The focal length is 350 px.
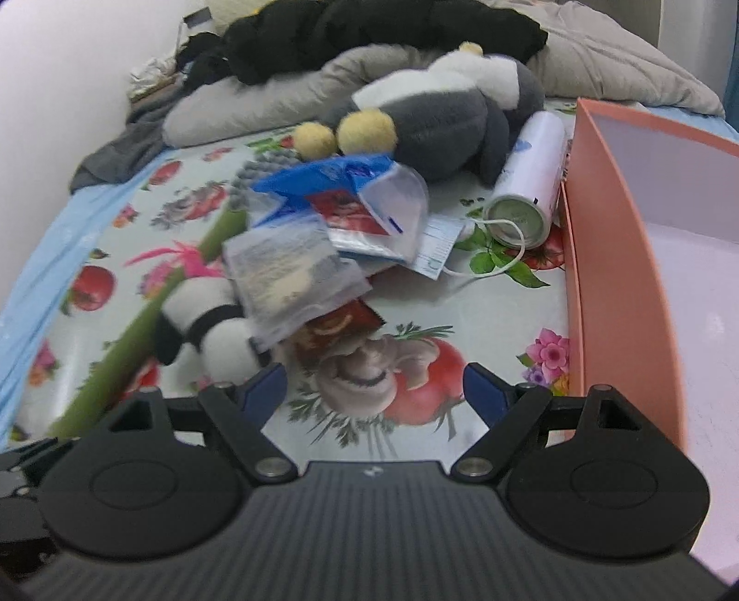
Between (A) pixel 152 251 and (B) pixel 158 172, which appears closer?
(A) pixel 152 251

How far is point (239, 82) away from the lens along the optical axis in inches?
23.02

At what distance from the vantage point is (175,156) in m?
0.536

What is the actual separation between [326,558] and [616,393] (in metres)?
0.091

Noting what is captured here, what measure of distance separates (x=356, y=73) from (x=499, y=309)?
1.416ft

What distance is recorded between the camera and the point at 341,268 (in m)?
0.212

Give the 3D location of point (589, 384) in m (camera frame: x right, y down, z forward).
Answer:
(0.119, 0.053, 0.157)

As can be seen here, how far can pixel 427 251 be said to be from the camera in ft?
0.823

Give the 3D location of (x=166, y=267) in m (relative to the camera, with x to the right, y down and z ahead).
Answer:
(-0.239, -0.023, 0.343)

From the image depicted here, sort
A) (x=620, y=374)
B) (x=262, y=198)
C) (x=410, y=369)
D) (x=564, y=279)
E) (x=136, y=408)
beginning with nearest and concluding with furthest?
(x=136, y=408)
(x=620, y=374)
(x=410, y=369)
(x=564, y=279)
(x=262, y=198)

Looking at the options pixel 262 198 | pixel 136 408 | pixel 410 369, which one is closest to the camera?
pixel 136 408

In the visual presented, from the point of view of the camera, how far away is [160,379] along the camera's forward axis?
0.821 feet

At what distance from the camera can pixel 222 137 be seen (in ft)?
1.753

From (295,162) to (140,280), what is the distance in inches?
9.03

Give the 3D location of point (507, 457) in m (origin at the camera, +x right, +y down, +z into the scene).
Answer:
(0.029, 0.036, 0.063)

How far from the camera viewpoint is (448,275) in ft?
0.907

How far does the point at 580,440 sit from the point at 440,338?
0.178 m

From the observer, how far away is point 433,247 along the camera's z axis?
0.252m

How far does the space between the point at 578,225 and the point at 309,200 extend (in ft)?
0.715

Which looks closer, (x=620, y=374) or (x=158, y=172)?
(x=620, y=374)

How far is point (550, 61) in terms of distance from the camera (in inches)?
16.66

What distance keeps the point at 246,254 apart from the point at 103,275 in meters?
0.272

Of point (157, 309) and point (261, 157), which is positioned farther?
point (261, 157)
